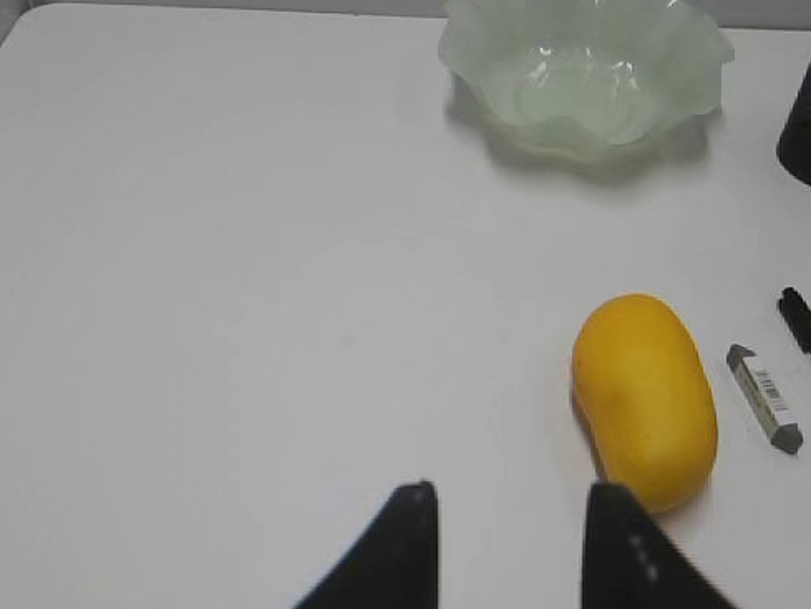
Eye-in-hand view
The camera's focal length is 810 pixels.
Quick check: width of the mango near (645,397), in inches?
2.4 inches
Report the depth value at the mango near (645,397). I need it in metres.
0.376 metres
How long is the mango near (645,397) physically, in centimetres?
10.9 centimetres
